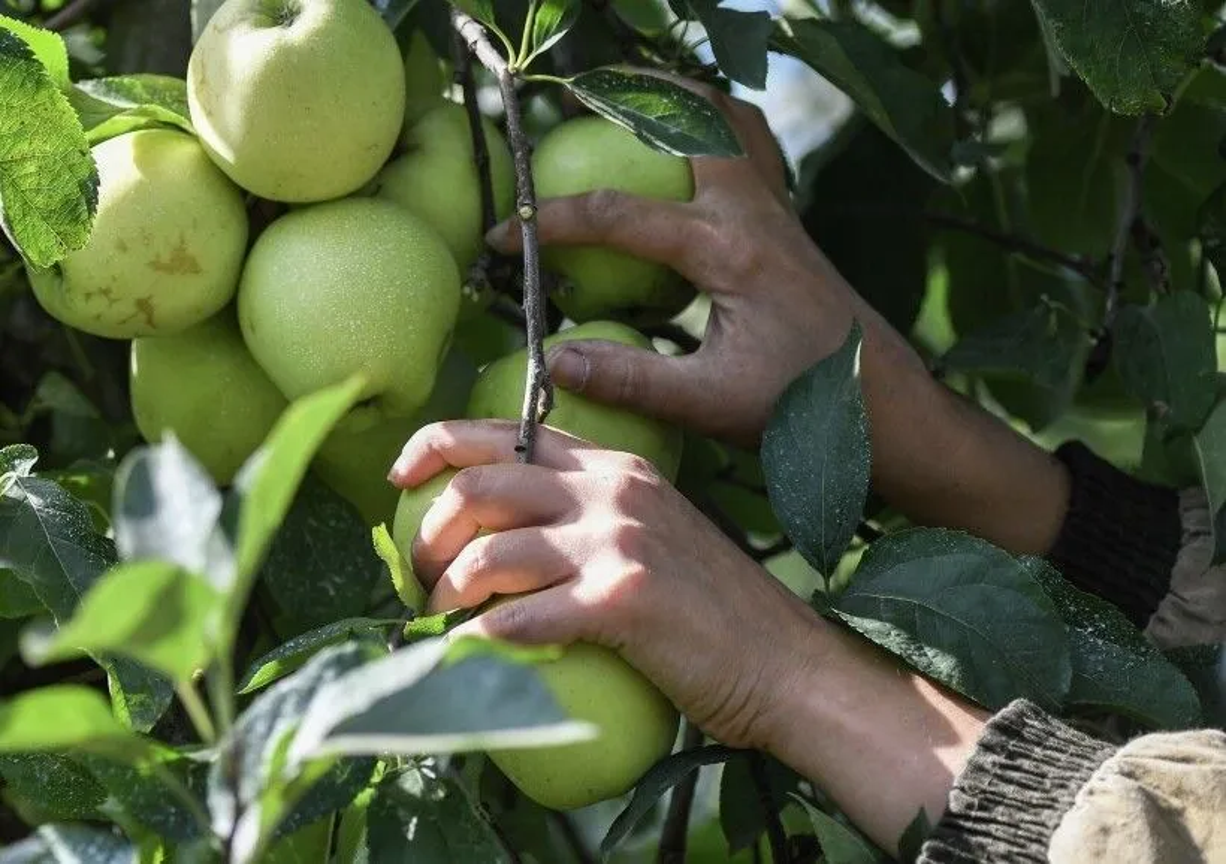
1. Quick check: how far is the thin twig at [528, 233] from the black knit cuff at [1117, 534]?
About 12.7 in.
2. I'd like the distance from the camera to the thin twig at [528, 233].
About 28.2 in.
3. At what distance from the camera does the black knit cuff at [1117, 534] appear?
About 36.6 in.
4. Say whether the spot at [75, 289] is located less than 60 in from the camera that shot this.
Yes.
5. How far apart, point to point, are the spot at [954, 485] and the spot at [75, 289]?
About 13.6 in.
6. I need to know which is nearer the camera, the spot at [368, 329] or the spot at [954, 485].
The spot at [368, 329].
